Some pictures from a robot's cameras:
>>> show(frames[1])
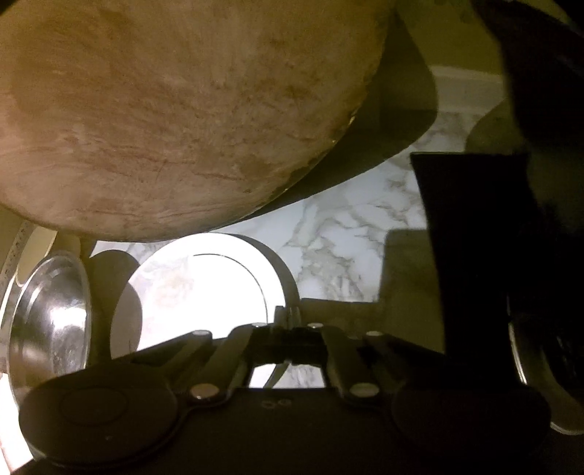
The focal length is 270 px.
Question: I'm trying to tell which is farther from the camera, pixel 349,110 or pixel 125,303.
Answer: Pixel 125,303.

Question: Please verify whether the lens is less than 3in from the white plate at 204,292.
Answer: No.

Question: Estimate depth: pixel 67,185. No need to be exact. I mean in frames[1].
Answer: About 7in.

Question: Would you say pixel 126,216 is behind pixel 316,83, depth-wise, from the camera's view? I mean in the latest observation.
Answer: Yes.

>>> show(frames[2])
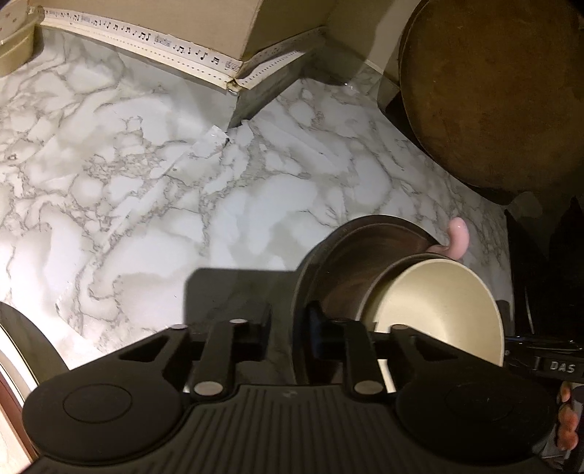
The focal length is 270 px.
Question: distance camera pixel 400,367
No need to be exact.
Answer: About 3in.

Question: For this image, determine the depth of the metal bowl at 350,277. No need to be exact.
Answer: About 7in.

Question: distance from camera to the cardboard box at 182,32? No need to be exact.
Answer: About 7in.

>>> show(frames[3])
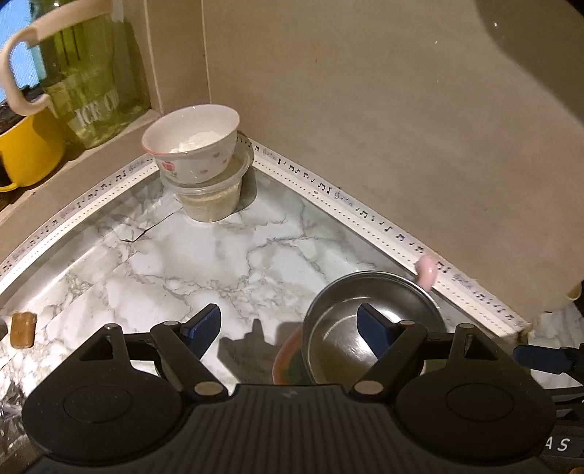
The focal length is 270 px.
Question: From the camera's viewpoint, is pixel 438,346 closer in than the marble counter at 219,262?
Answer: Yes.

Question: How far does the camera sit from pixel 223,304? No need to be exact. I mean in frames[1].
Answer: About 7in.

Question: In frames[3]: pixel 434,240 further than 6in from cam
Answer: Yes.

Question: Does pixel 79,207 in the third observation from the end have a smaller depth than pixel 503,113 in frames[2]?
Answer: Yes.

